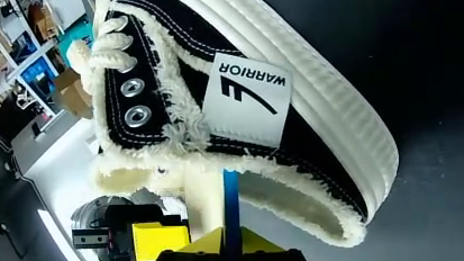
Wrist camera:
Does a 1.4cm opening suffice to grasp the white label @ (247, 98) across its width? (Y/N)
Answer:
N
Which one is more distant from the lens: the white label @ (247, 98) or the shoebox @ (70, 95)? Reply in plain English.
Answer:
In terms of distance to the camera, between the white label @ (247, 98) and the shoebox @ (70, 95) the larger belongs to the shoebox.
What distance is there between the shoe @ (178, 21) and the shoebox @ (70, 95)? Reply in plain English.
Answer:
A straight line from the shoe @ (178, 21) to the shoebox @ (70, 95) would be 199.2cm long.
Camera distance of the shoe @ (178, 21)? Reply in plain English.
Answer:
The shoe @ (178, 21) lies at roughly 10.7cm from the camera.
